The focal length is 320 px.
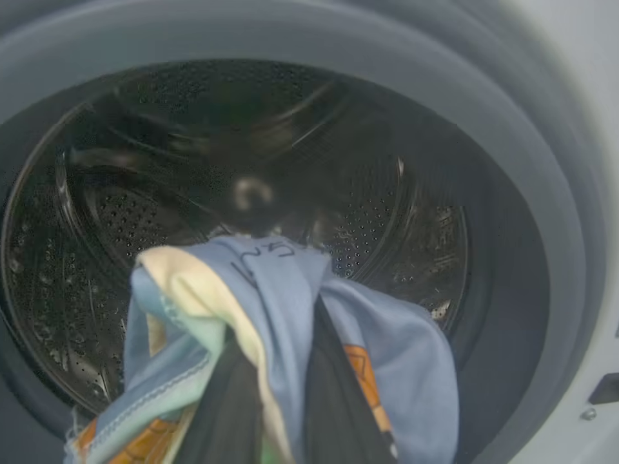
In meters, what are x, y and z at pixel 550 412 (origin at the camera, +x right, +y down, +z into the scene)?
(0.124, 0.093, 0.165)

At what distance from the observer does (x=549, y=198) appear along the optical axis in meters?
0.108

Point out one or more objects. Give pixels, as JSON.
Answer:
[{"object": "drum", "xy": [137, 225]}]

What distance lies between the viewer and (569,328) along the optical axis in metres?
0.134

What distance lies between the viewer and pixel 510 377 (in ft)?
0.541

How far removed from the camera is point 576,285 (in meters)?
0.123

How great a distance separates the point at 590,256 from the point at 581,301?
0.073ft

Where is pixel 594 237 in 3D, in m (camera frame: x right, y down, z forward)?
(0.101, 0.002, 0.114)

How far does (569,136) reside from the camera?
0.325 feet

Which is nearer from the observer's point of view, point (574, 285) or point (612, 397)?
point (574, 285)

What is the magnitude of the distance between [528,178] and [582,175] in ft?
0.064

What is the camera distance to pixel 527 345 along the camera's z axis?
0.155 meters

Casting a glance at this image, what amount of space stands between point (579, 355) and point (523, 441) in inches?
2.46

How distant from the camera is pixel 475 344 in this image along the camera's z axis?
18.7 cm

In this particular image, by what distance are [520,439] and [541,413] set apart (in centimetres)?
2.1

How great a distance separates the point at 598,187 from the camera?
108 millimetres
